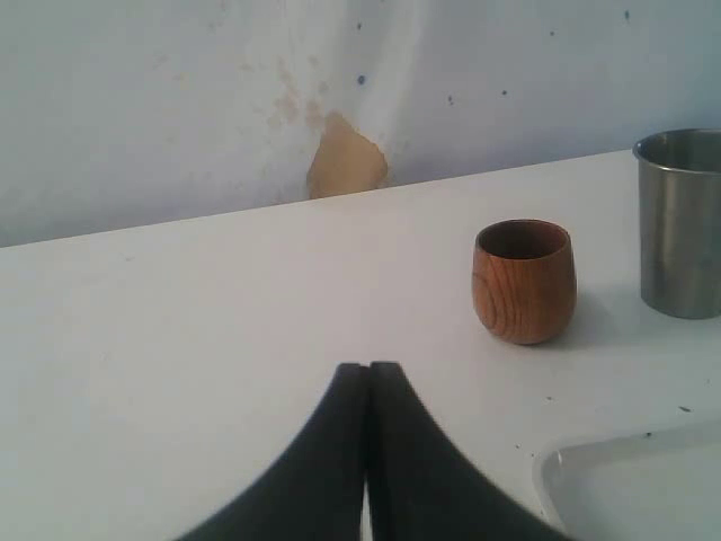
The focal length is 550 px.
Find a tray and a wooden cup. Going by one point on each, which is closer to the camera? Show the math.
Tray: at (552, 472), depth ≈ 31.2 cm
Wooden cup: at (524, 282), depth ≈ 37.7 cm
Compare the depths: 31.2 < 37.7
Answer: tray
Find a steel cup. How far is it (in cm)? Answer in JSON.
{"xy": [681, 227], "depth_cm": 37.5}
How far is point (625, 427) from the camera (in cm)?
33.7
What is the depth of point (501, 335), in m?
0.41
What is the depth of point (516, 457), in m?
0.33
